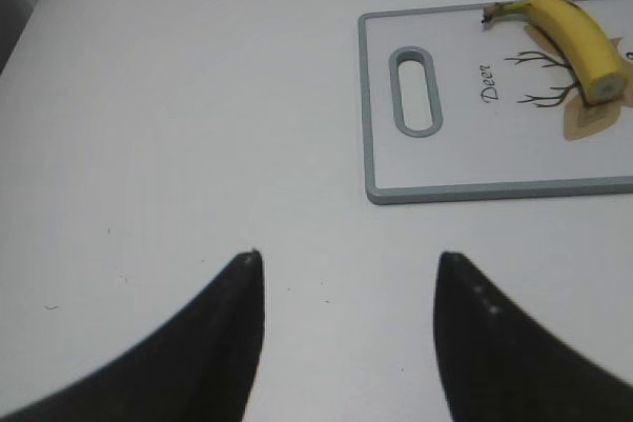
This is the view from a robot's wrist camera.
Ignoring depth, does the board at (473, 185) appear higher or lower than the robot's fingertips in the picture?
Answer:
higher
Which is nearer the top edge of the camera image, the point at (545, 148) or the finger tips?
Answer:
the point at (545, 148)
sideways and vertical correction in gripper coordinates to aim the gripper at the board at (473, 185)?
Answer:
right: 9.8 centimetres, down: 8.9 centimetres
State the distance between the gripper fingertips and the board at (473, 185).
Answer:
28.8 centimetres
